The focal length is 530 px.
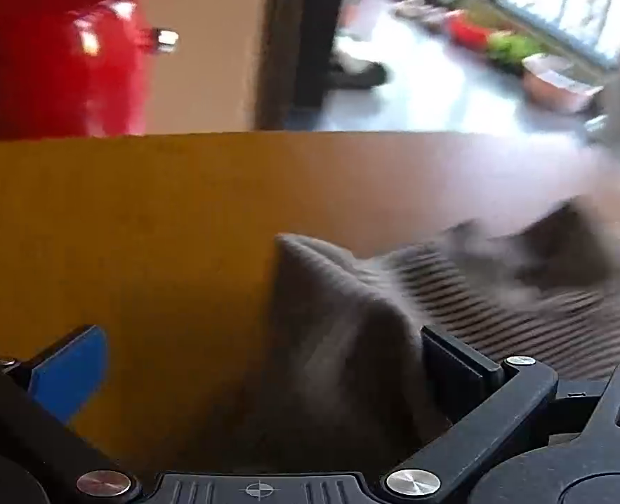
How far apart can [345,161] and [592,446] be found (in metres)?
0.265

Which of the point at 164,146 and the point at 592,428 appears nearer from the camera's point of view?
the point at 592,428

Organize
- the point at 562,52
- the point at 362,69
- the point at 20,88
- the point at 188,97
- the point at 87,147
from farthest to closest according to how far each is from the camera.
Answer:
the point at 562,52 > the point at 362,69 > the point at 188,97 > the point at 20,88 > the point at 87,147

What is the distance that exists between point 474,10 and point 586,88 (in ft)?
3.324

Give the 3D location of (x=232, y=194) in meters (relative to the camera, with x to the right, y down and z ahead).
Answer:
(-0.041, -0.030, 0.274)

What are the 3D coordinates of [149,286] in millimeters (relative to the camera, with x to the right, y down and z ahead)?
(-67, 15, 217)

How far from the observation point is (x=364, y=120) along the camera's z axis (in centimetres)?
158.5

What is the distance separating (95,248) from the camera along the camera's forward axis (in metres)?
0.227

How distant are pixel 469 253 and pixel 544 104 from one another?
6.889 feet

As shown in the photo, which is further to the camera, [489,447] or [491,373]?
[491,373]

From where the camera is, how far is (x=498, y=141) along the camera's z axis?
383 mm

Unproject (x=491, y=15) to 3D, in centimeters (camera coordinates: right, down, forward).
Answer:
(103.2, -126.8, 258.3)

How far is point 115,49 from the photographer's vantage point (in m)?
0.476

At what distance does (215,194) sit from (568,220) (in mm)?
178

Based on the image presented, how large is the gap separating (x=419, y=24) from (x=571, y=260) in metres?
2.757

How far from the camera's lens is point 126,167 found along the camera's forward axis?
10.95 inches

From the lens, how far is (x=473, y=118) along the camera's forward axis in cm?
178.2

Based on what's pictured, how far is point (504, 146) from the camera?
14.82 inches

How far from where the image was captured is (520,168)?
356mm

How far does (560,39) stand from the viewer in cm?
224.2

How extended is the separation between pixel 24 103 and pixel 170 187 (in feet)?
0.861

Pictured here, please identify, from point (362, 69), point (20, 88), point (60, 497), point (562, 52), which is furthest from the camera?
point (562, 52)
